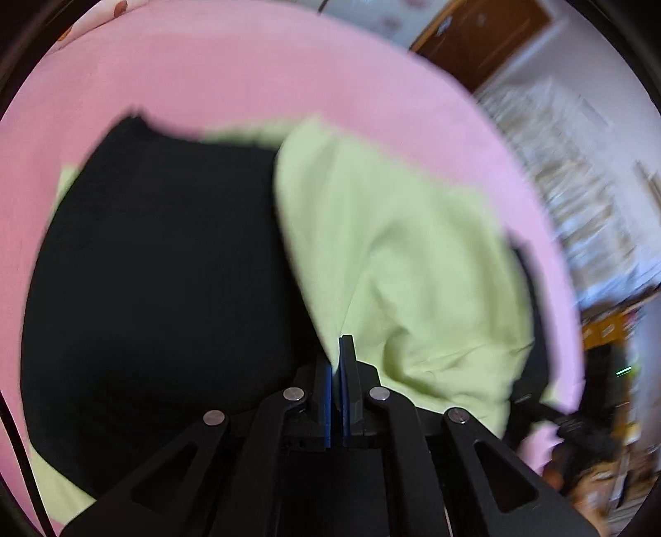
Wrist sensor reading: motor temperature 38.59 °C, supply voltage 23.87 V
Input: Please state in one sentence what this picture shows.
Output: A black robotic gripper is positioned over black and light green fabric lying on a pink surface.
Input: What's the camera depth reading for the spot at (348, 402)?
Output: 3.0 inches.
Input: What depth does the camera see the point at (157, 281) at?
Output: It's 4.2 inches away.
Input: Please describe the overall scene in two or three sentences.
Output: A wide-angle view looks past a black two-fingered gripper toward black and light green fabric spread on a pink, soft-looking surface. In the blurred background, there is a brown door at the top and a pale, crumpled-looking area along the right side. Further cluttered items appear at the lower right.
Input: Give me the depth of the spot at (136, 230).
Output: It's about 4.3 inches away.
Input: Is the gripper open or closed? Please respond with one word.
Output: Closed
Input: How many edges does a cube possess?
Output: Twelve edges
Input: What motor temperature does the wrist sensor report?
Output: The reported motor temperature is 38.59 °C.
